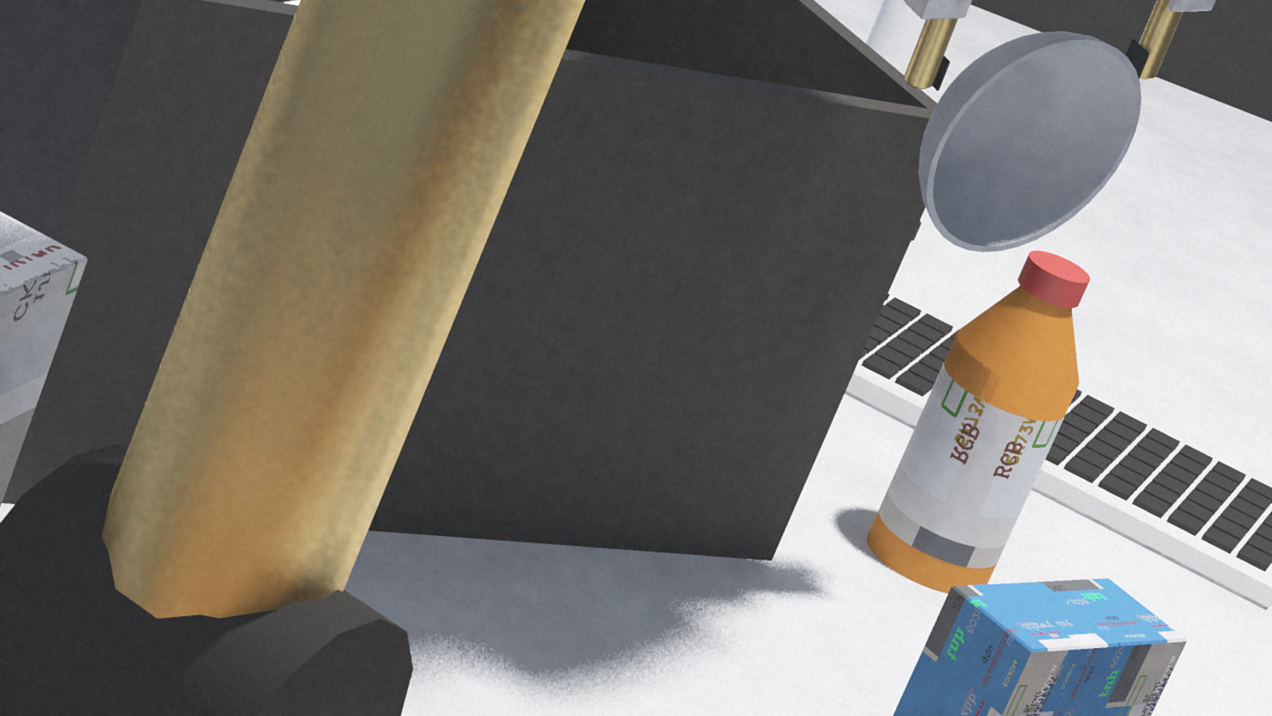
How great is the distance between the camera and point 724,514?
5.846ft

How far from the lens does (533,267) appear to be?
5.433ft

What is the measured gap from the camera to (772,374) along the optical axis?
69.03 inches

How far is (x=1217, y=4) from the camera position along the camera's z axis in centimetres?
279.4

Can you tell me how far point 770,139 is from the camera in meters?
1.684

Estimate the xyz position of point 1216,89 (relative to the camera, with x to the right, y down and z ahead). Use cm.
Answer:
(40.2, -18.6, 281.5)

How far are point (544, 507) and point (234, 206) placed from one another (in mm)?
505

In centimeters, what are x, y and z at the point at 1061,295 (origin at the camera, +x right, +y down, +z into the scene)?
(19.0, -2.8, 181.2)

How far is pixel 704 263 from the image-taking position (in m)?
1.701

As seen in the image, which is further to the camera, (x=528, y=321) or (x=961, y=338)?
(x=961, y=338)

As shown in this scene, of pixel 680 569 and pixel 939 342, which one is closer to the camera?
pixel 680 569

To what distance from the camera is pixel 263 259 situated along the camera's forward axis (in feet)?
4.034

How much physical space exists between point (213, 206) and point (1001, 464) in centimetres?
43.4

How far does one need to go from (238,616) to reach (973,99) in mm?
496

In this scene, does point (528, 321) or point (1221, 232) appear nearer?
point (528, 321)

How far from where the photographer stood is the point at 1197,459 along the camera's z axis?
208.8cm

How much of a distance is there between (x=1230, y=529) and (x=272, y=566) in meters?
0.857
